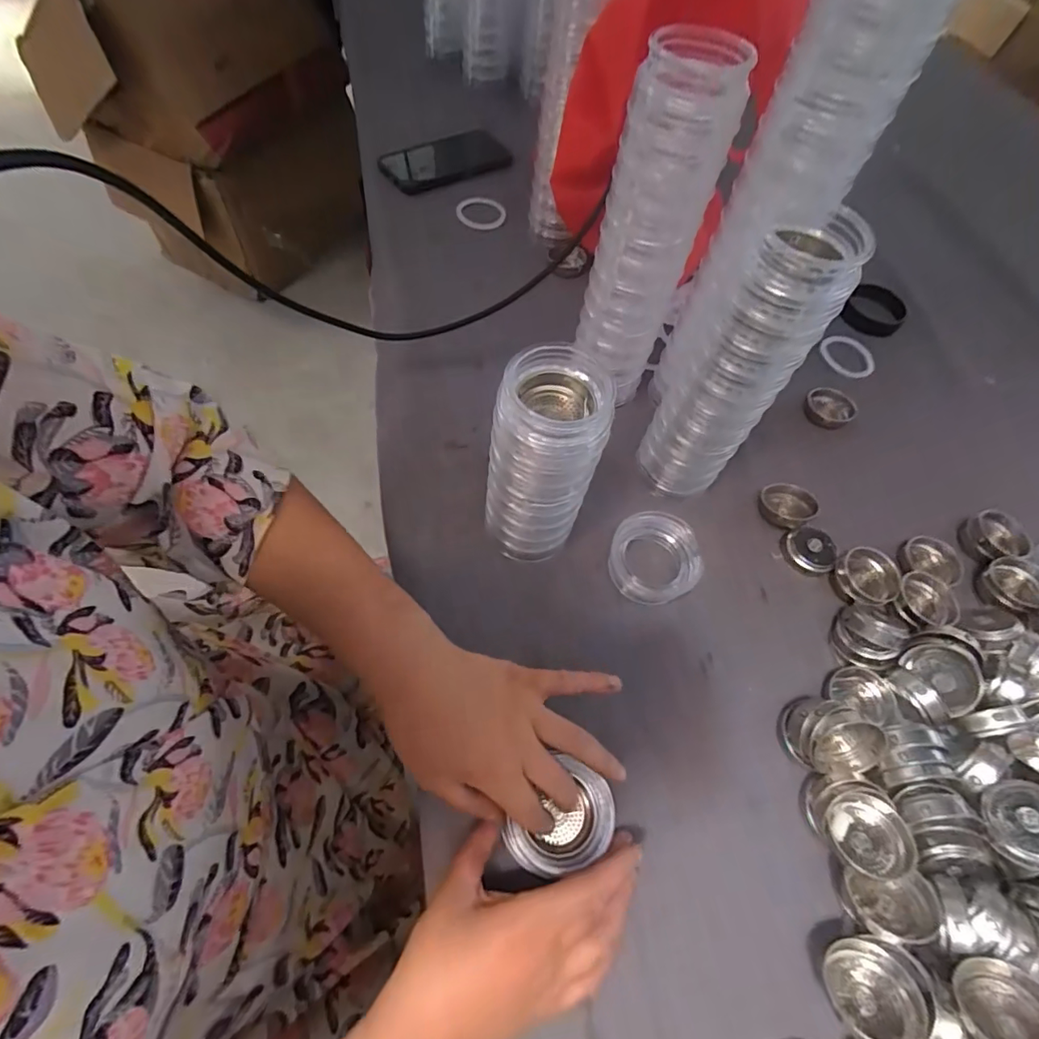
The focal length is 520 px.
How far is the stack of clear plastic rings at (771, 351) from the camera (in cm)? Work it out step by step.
Endpoints: (847, 208), (658, 490)
Actual span ≈ 23.6 cm
Span in the image = √((847 − 658)² + (490 − 208)²) = 339 px
Distance = focal length × actual span / span in the image = 520 × 23.6 / 339 = 36.2 cm
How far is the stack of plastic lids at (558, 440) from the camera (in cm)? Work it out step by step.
Endpoints: (568, 345), (521, 560)
Actual span ≈ 14.9 cm
Span in the image = √((568 − 521)² + (560 − 345)²) = 220 px
Distance = focal length × actual span / span in the image = 520 × 14.9 / 220 = 35.2 cm
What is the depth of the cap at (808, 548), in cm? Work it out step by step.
Endpoints: (781, 549), (837, 549)
Actual span ≈ 4.6 cm
Span in the image = 837 − 781 = 56 px
Distance = focal length × actual span / span in the image = 520 × 4.6 / 56 = 42.7 cm
